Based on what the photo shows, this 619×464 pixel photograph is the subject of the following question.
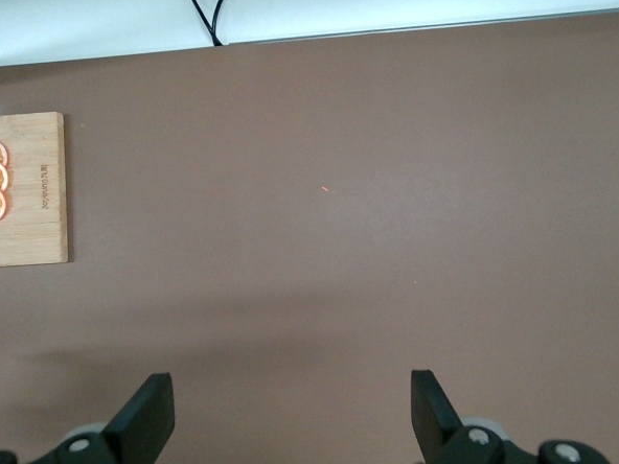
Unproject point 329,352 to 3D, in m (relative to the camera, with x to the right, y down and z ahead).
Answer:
(0.031, 0.181, 0.606)

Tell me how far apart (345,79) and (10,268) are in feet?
1.99

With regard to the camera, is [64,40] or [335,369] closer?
[335,369]

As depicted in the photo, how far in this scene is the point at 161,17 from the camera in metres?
0.66

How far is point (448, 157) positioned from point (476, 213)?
95 millimetres

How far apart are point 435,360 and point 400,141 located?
0.33 m

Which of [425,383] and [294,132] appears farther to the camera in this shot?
[294,132]

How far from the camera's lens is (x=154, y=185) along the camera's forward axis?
641 millimetres

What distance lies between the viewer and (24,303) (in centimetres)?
64.6

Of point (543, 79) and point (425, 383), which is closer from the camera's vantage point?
point (425, 383)

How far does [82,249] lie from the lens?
0.64 m

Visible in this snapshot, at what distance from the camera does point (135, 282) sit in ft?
2.08

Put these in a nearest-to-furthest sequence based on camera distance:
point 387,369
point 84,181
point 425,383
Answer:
point 425,383 < point 387,369 < point 84,181

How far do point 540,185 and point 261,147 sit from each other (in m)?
0.42

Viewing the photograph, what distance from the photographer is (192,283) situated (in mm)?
628

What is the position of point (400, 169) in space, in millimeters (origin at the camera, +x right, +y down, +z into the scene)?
(139, -95, 612)

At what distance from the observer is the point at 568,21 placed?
603mm

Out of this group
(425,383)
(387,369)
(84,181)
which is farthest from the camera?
(84,181)

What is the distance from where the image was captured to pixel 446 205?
1.982 feet

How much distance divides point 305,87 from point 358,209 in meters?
0.21

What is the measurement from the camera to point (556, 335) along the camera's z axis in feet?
1.91

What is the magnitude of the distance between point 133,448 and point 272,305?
0.50 meters

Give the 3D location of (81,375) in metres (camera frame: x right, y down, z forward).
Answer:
(-0.355, 0.224, 0.633)
